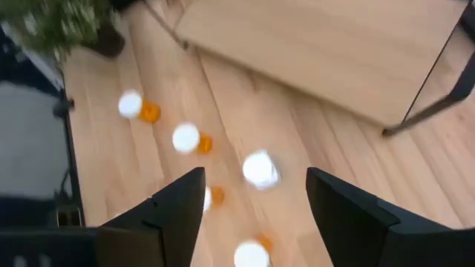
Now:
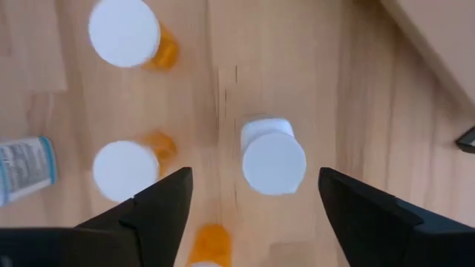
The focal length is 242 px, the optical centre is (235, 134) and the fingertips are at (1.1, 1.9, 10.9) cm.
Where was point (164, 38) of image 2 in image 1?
[203, 137]
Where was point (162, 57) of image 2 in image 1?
[204, 145]
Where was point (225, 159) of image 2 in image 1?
[251, 191]
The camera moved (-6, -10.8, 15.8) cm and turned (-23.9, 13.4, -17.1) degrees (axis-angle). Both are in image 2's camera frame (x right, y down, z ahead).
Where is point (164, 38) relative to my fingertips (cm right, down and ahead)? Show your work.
Same point in image 1: (203, 137)
Lens distortion: small
Without the rotation = (203, 137) rotated by (23.9, -13.4, 17.1) degrees = (154, 7)
Parallax in y = 7 - 38 = -31 px
Pixels from centre = 7 - 134 = -127 px
Depth = (focal length * move down - pixels from centre * move ahead) / parallax = (242 * (-10.8) - (-127) * 15.8) / (-31) = (-2613.6 - (-2006.6)) / (-31) = -607 / (-31) = 19.6 cm
Right of the camera = (x - centre x) * depth / focal length = (164 - 235) * 19.6 / 242 = -5.8 cm
Down from the camera = (y - centre y) * depth / focal length = (38 - 134) * 19.6 / 242 = -7.8 cm
From the fingertips = (right, down, depth) - fingertips = (-5.8, -7.8, 19.6) - (1.1, 1.9, 10.9) = (-6.9, -9.7, 8.7) cm
Is that point where the fingertips would close? no
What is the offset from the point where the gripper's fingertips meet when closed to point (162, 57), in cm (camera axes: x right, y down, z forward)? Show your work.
Same point in image 1: (204, 145)
Lens distortion: small
Without the rotation = (204, 145) rotated by (23.9, -13.4, 17.1) degrees = (153, 17)
Parallax in y = 17 - 57 = -40 px
Pixels from centre = 17 - 134 = -117 px
Depth = (focal length * move down - pixels from centre * move ahead) / parallax = (242 * (-10.8) - (-117) * 15.8) / (-40) = (-2613.6 - (-1848.6)) / (-40) = -765 / (-40) = 19.1 cm
Right of the camera = (x - centre x) * depth / focal length = (162 - 235) * 19.1 / 242 = -5.8 cm
Down from the camera = (y - centre y) * depth / focal length = (57 - 134) * 19.1 / 242 = -6.1 cm
From the fingertips = (right, down, depth) - fingertips = (-5.8, -6.1, 19.1) - (1.1, 1.9, 10.9) = (-6.9, -8.0, 8.2) cm
Is that point where the fingertips would close? no
